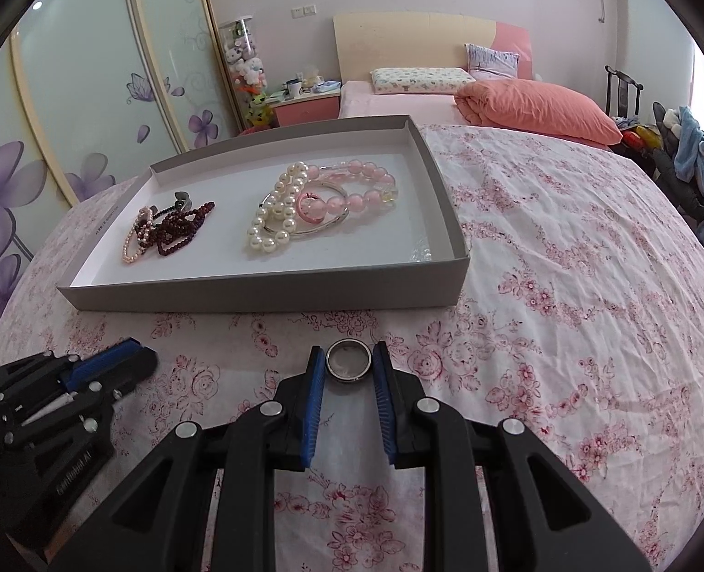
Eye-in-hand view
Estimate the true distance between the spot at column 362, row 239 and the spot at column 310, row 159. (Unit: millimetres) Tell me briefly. They're about 137 millimeters apart.
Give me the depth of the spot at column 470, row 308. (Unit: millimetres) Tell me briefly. Approximately 141 millimeters.
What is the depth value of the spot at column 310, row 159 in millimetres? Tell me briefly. Its depth is about 263 millimeters.
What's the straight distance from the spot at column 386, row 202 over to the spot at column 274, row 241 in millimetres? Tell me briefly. Roughly 86 millimeters in a straight line.
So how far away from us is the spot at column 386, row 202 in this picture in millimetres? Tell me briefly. 202 millimeters or so.
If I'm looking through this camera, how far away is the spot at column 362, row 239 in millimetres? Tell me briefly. 180 millimeters from the camera.
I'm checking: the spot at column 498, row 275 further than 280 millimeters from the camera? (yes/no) No
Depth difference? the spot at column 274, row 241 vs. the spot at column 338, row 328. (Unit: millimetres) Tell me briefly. Depth difference is 39 millimeters.
